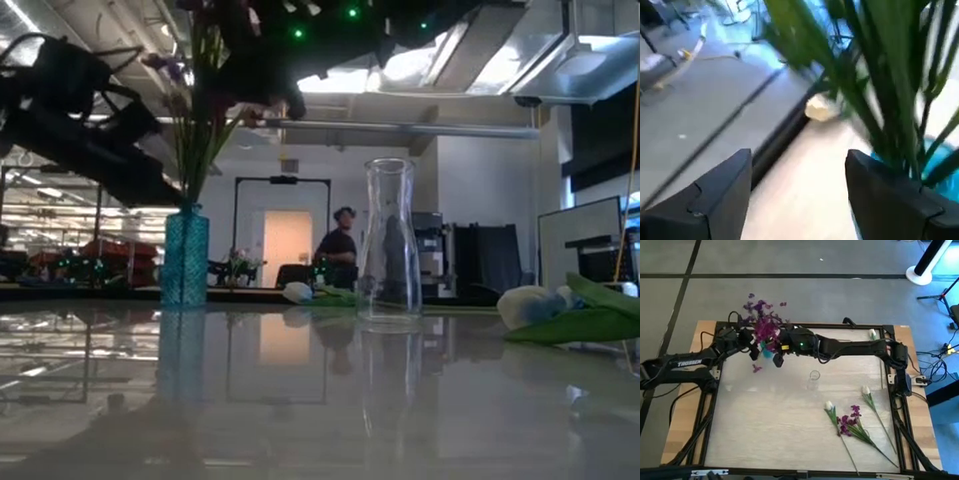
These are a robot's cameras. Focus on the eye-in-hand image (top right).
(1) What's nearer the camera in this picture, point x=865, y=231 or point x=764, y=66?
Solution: Point x=865, y=231
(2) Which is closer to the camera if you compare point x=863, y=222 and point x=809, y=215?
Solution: Point x=863, y=222
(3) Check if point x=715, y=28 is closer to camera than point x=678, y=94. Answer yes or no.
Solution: No
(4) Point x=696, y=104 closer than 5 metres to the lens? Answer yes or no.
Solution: Yes
